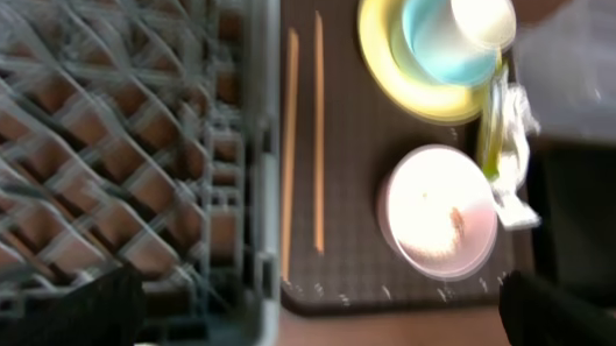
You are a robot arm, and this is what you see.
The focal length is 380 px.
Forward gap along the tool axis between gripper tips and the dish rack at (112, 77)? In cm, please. Roughly 24.2cm.
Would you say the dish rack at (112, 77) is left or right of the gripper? The dish rack at (112, 77)? left.
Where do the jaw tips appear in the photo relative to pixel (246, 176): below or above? The jaw tips appear below pixel (246, 176) in the photo.
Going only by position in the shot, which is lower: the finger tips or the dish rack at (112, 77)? The finger tips are lower in the shot.
